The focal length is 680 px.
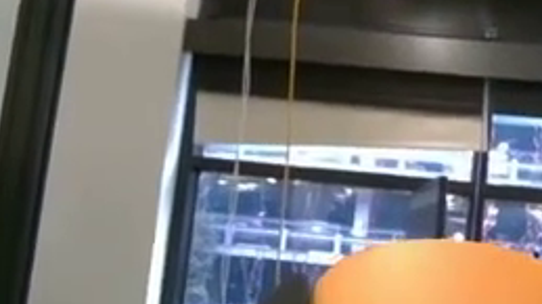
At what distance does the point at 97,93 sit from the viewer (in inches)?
151.53

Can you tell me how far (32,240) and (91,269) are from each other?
320.0cm

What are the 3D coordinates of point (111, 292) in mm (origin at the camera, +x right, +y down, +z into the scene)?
(-792, 725, 3652)

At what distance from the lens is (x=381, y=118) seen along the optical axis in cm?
374.3

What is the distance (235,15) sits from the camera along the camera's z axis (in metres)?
3.951

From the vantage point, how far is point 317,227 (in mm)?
3809

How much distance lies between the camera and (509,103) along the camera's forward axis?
357.7cm

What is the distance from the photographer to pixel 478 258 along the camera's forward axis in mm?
110

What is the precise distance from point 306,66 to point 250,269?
118.7 cm

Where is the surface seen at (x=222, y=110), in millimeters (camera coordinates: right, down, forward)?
(-249, -234, 3974)

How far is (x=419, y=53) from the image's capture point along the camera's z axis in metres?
3.629

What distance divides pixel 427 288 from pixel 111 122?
3795 mm

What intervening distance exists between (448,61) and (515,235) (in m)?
1.007

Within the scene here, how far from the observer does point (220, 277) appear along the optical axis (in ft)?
12.760

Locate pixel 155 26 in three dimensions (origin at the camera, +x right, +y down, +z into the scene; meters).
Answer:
(-0.590, -0.671, 3.848)

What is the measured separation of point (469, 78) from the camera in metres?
3.657

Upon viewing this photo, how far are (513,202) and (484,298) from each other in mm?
3615
